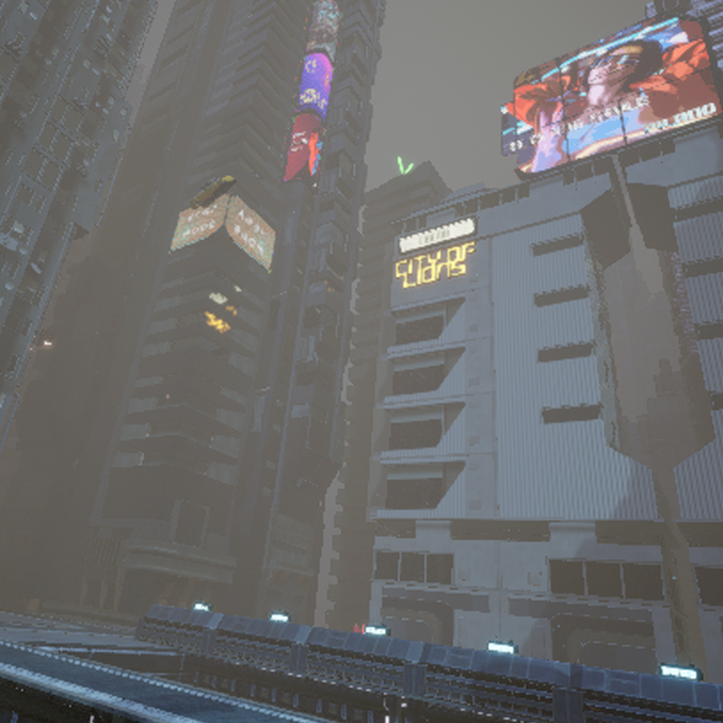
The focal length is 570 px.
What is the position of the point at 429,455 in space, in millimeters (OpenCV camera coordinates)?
(6250, 9093, 57088)

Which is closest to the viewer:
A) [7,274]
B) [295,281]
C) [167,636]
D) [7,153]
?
[167,636]

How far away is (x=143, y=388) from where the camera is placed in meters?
57.0

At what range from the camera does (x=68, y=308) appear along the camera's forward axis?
5968 cm

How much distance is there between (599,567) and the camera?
46485mm

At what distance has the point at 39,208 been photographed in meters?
41.4

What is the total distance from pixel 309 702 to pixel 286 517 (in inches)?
1262

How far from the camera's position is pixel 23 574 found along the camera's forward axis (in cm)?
4957

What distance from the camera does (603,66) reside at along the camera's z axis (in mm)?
65193

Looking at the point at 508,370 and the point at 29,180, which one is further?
the point at 508,370

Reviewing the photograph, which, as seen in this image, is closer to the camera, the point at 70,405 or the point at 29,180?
the point at 29,180

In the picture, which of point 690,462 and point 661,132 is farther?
point 661,132

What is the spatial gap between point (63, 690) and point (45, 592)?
41.2 metres

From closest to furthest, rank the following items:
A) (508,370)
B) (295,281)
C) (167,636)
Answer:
(167,636), (508,370), (295,281)

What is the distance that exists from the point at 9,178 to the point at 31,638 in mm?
33160

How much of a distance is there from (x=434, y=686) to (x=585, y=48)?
6960 centimetres

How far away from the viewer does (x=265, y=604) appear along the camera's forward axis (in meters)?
54.2

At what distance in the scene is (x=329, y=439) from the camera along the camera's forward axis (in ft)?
205

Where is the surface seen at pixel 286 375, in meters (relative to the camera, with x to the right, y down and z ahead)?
(-8.65, 1.44, 62.93)

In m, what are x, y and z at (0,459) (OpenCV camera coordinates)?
(-44.32, 11.85, 65.73)

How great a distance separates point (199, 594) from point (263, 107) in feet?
189

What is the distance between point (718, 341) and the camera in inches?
1912

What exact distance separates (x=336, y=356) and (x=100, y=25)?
1594 inches
